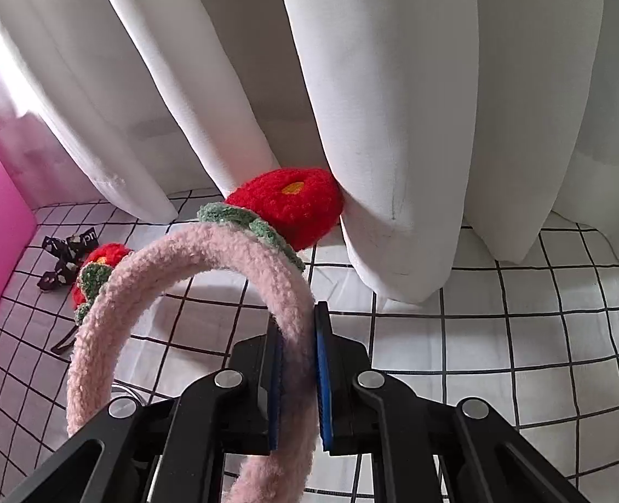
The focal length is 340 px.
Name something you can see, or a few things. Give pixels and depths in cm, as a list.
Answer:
- fuzzy pink headband [208,301]: 24.3 cm

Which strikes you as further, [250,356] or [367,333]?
[367,333]

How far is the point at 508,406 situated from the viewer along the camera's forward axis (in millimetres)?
161

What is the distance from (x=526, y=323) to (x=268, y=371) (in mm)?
193

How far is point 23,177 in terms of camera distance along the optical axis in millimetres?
342

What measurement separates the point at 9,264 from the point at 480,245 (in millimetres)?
526

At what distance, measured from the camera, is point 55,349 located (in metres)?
0.23

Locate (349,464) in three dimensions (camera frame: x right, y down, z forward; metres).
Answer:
(0.023, 0.120, 0.161)

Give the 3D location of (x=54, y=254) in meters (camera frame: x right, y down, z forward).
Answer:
(-0.268, 0.007, 0.280)

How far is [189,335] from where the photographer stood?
226 millimetres

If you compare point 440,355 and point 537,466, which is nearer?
point 537,466

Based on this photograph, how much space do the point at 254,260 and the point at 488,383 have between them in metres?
0.16

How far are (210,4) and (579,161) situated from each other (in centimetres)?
28.1

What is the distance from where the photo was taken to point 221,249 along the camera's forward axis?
0.12 m

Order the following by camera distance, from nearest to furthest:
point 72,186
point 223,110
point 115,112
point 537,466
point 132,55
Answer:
point 537,466 → point 223,110 → point 132,55 → point 115,112 → point 72,186

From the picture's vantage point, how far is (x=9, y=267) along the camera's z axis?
0.31m

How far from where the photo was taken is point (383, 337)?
206 mm

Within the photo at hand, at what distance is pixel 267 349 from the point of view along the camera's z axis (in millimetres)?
91
